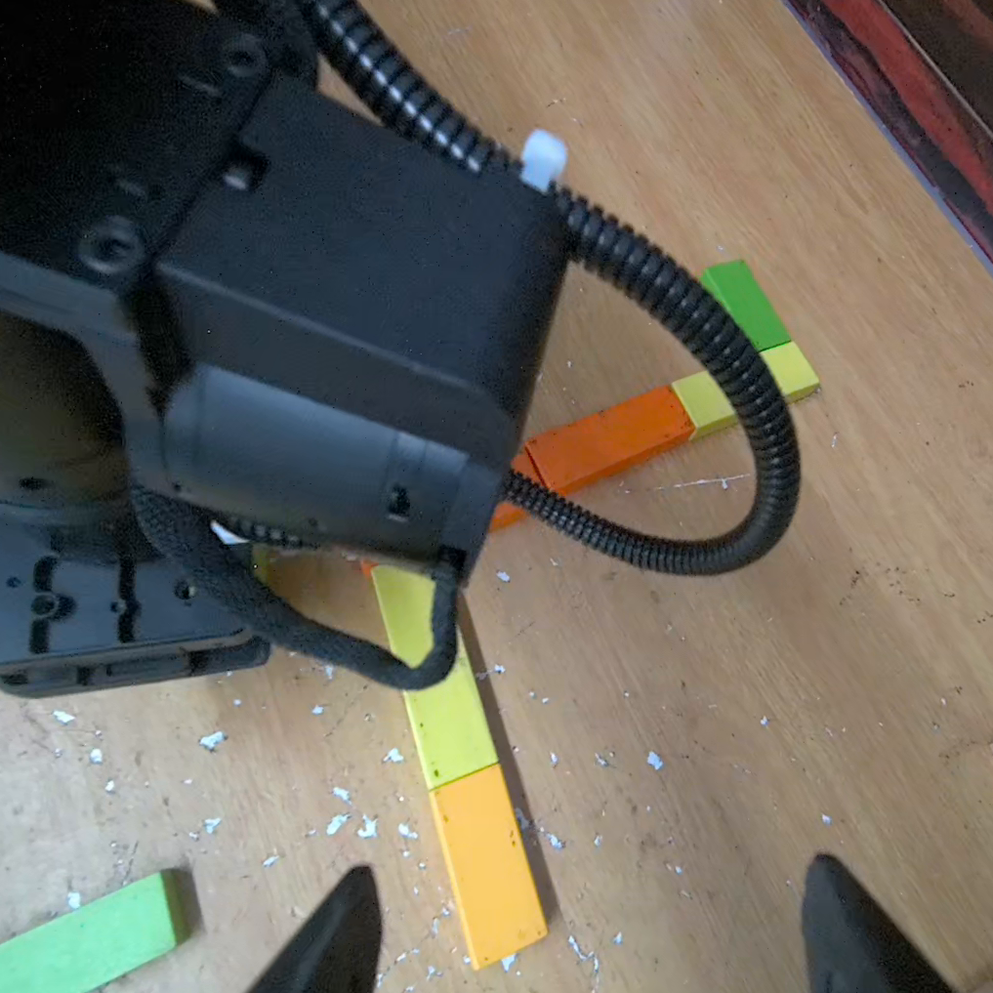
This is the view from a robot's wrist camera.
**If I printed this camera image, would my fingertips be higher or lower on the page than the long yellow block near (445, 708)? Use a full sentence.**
The fingertips are lower in the camera image.

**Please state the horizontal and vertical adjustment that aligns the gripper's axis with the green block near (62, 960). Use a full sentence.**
To center the green block near (62, 960) on the tool axis, the gripper moves 169 millimeters left and 126 millimeters down.

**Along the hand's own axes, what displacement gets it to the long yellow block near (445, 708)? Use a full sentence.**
The TCP reaches the long yellow block near (445, 708) after a tool-frame translation of 54 millimeters left, 94 millimeters down and 144 millimeters forward.

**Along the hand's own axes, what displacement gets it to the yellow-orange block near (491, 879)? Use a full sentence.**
Using the gripper's own axes, the move from the fingertips to the yellow-orange block near (491, 879) is 33 millimeters left, 134 millimeters down and 102 millimeters forward.

